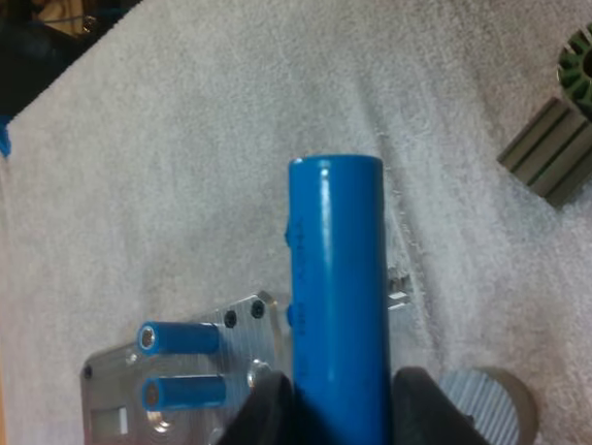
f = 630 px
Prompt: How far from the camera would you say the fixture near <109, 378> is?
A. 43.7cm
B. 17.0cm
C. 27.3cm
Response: A

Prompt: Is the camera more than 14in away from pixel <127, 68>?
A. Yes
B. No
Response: A

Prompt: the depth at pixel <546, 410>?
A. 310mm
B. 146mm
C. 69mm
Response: A

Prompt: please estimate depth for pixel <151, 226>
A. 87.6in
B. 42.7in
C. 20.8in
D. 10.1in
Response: C

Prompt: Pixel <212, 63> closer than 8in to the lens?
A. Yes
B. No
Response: B

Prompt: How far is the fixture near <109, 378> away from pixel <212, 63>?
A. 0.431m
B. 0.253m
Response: B

